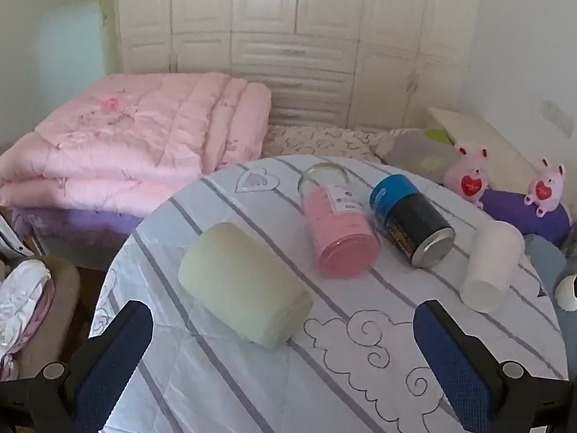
If I crop a thin strip at a time from the right side, which of the white cup at 499,243 or the pink cup at 345,241 stays in the picture longer? Format: JSON

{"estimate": "the pink cup"}

If the photo were rotated 180 degrees, which side would the white cup at 499,243 end up on, right or left? Format: JSON

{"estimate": "left"}

